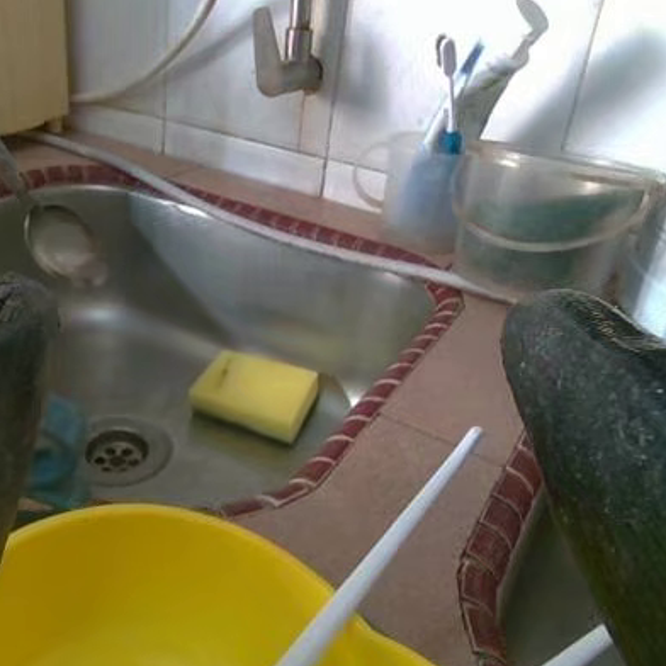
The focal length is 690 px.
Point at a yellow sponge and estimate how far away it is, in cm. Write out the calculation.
Position in the image: (262, 395)
Edge pixels: (202, 372), (307, 410)
Size in the image = √((307 - 202)² + (410 - 372)²) = 112 px
Actual size ≈ 9.6 cm
Depth = focal length · actual size / size in the image = 690 · 9.6 / 112 = 59.1 cm
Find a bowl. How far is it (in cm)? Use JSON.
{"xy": [119, 593], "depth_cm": 17.7}
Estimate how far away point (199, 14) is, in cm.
60.2
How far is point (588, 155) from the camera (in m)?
0.49
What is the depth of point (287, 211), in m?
0.59
